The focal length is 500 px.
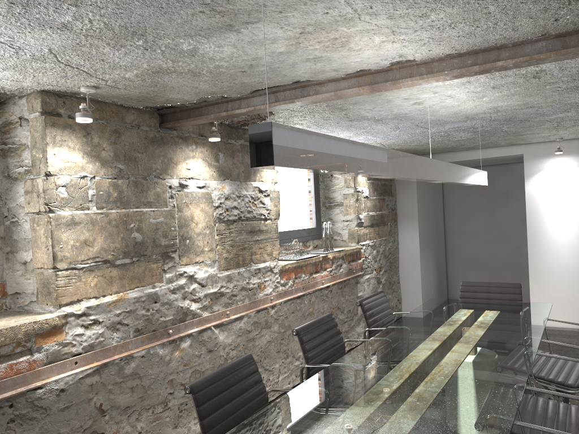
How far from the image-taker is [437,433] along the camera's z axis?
5.72 feet

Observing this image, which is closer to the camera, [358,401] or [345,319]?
[358,401]

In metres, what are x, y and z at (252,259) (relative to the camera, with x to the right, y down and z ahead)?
(-0.28, 0.32, 3.82)

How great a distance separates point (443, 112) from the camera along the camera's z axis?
354cm

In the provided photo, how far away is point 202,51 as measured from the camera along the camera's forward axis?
1.96 m

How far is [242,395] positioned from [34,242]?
1.26m

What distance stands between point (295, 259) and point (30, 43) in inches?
120

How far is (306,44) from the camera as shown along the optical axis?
195 cm

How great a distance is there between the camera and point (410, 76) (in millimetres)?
2296

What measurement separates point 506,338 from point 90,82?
2610 millimetres

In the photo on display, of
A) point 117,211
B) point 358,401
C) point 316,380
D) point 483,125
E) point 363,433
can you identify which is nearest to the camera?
point 363,433

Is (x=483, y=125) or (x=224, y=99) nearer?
(x=224, y=99)

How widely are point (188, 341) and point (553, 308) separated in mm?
4550

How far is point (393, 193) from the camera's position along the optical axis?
6.62 metres

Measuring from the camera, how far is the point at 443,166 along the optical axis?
2774 millimetres

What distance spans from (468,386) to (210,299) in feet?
5.87

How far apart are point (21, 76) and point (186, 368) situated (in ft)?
6.26

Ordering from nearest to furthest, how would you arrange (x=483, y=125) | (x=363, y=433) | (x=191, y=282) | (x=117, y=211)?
(x=363, y=433)
(x=117, y=211)
(x=191, y=282)
(x=483, y=125)

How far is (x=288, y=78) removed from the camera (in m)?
2.42

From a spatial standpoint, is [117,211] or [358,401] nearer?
[358,401]

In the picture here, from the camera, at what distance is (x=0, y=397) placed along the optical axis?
2.11 meters

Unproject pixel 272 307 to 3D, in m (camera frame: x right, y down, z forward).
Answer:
(-0.13, 0.73, 4.03)

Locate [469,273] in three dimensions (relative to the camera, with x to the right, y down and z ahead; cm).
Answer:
(272, 85, 760)
